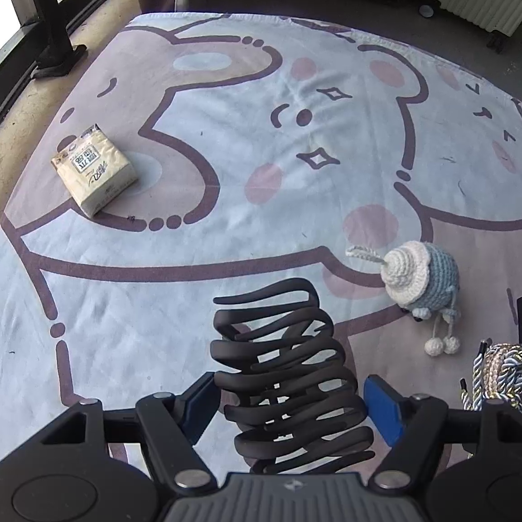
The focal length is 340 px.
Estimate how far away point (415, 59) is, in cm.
34.6
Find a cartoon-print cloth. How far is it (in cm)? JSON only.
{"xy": [279, 143], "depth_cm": 27.8}
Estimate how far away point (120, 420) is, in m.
0.086
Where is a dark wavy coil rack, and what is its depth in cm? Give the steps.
Position in the image: (284, 368)
Endpoints: (237, 396), (343, 365)
Span in the image = √((343 - 237)² + (396 - 365)²) = 110 px
Actual span ≈ 4.6 cm
Distance from the camera = focal length × actual span / span in the image = 340 × 4.6 / 110 = 14.2 cm
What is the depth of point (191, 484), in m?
0.058
